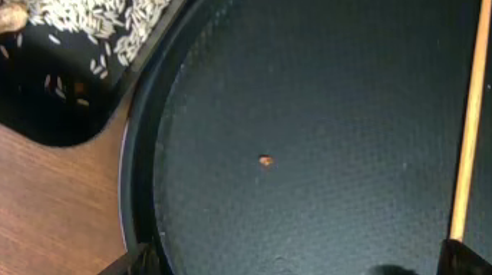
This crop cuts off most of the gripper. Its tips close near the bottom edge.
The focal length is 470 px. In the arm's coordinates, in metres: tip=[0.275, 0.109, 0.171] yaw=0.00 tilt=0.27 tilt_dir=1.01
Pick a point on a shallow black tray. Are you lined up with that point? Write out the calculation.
Shallow black tray: at (309, 73)
Spot straight below the gripper: (255, 89)
Gap right in the image ~ 0.030 m
Gap up in the image ~ 0.008 m
Image right, in the arm's axes = (cos(yaw), sin(yaw)) = (cos(0.00), sin(0.00)) = (1.000, 0.000)
Image up, in the arm's axes = (-sin(yaw), cos(yaw)) = (0.000, 1.000)
Move = gap right * image right + gap up * image up = 0.030 * (1.000, 0.000) + 0.008 * (0.000, 1.000) = (0.030, 0.008) m
Goal = tip + move = (0.275, 0.109) + (0.030, 0.008) = (0.305, 0.117) m
Length of the move = sqrt(0.030**2 + 0.008**2) = 0.031 m
Lined up (within 0.02 m)? 0.031 >= 0.02, so no
